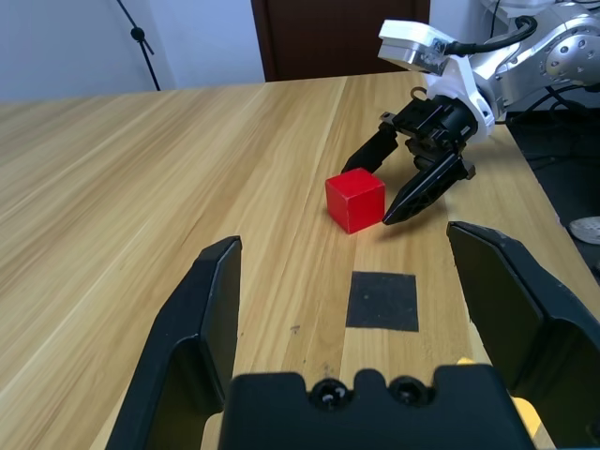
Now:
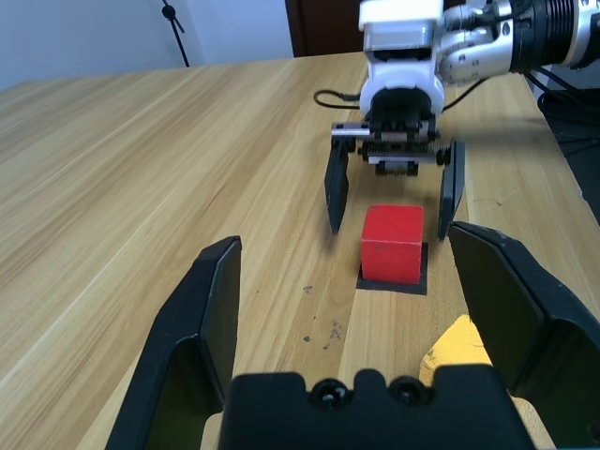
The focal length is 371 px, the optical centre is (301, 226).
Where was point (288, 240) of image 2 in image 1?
[271, 275]
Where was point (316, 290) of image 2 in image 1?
[304, 329]
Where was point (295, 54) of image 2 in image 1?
[267, 79]
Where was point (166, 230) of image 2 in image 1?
[140, 266]
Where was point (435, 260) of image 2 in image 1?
[425, 292]
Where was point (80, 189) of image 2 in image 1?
[44, 222]
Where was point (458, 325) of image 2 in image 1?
hidden
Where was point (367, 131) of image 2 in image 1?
moved
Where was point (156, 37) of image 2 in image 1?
[124, 58]
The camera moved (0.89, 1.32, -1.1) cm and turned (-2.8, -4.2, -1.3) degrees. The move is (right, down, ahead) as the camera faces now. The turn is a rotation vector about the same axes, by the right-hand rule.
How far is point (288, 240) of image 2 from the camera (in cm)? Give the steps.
Same point in image 1: (271, 275)
Lens distortion: small
With the camera's turn undone = (271, 275) rotated by (2.8, 4.2, 1.3) degrees = (297, 256)
Shift in y = 256 − 240 = 16 px
Pixels from centre = 256 − 226 = 30 px
Depth = (focal length × move down − pixels from centre × move ahead) / shift = (371 × 1.32 − 30 × (-1.1)) / 16 = (489.72 − (-33)) / 16 = 522.72 / 16 = 32.7 cm
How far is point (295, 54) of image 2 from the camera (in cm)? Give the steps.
Same point in image 1: (267, 79)
Lens distortion: small
With the camera's turn undone = (267, 79) rotated by (2.8, 4.2, 1.3) degrees = (297, 58)
Shift in y = 58 − 54 = 4 px, too small to triangulate
Depth ≈ 188.6 cm
